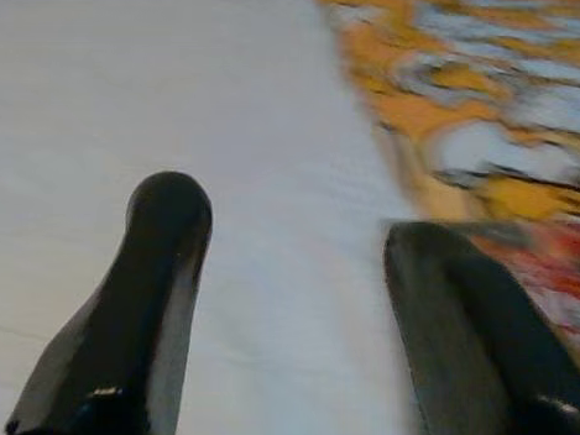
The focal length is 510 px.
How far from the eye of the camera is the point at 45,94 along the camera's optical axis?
51.0 centimetres

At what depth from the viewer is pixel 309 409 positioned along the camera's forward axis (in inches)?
9.97

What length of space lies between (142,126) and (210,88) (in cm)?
11.8

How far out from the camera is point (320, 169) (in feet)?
1.443

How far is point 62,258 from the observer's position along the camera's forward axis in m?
0.317

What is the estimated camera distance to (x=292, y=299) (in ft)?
1.011

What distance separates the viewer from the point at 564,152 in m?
0.481

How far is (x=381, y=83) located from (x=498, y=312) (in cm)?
56.3

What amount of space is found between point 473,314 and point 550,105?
0.614 m

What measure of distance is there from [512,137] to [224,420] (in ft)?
1.299

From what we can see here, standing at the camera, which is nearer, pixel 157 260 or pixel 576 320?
pixel 157 260

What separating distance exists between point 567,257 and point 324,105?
11.93 inches

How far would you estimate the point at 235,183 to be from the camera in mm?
407

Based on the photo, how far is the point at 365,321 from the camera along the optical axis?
30.0 cm

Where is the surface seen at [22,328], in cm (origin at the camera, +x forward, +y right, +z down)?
(27.1, -14.6, 6.1)

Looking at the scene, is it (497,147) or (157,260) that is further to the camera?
(497,147)

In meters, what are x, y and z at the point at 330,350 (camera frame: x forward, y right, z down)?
(0.282, 0.022, 0.072)

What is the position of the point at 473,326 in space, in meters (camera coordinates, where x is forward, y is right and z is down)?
(0.072, 0.025, 0.015)

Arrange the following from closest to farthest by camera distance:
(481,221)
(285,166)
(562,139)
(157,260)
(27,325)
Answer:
(157,260), (27,325), (481,221), (285,166), (562,139)

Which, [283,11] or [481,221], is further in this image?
[283,11]

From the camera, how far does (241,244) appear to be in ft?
1.133

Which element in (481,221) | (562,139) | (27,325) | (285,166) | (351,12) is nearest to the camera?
(27,325)

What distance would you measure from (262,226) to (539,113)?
0.385m
